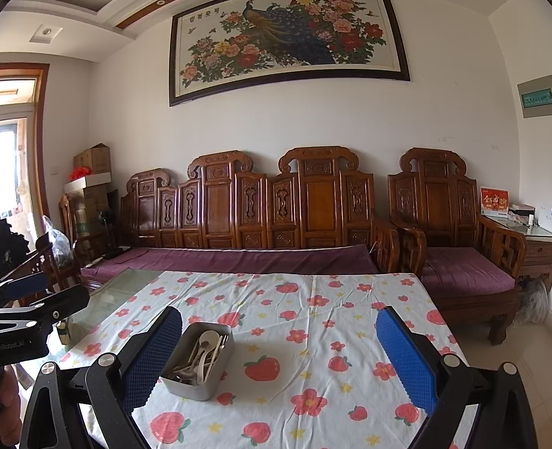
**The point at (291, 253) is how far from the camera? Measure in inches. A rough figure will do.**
Looks like 56 in.

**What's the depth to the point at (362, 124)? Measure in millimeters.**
Looks like 1414 mm.

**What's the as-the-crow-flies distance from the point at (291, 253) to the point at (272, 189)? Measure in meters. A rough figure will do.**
roughly 0.44 m

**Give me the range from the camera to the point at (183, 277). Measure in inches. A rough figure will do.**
It's about 38 in away.

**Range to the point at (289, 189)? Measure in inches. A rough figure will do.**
Looks like 61 in.

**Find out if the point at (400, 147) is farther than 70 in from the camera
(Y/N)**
N

